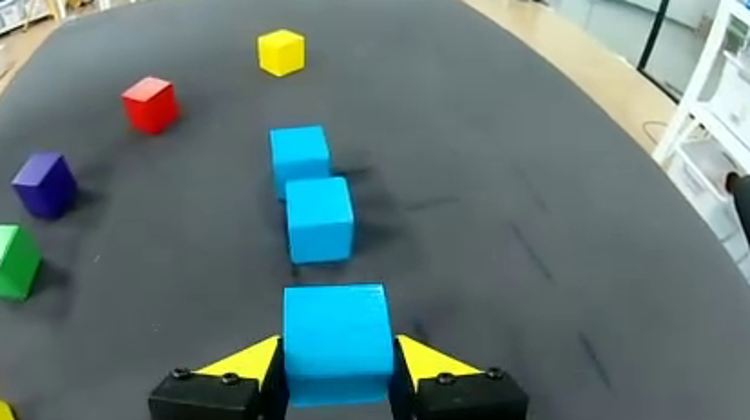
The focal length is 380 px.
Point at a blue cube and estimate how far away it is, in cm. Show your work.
Pixel: (337, 332)
Edge pixels: (283, 347), (392, 343)
Size in pixels = √((392 − 283)² + (347 − 343)²) = 109 px
Physical size ≈ 2.9 cm
Depth = focal length × physical size / size in pixels = 380 × 2.9 / 109 = 10.1 cm
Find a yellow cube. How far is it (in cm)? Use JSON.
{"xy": [281, 47], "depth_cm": 30.3}
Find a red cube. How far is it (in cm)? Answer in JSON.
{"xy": [149, 102], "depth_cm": 23.9}
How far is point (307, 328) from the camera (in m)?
0.100
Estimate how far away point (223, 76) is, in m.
0.316
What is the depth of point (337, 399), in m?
0.100
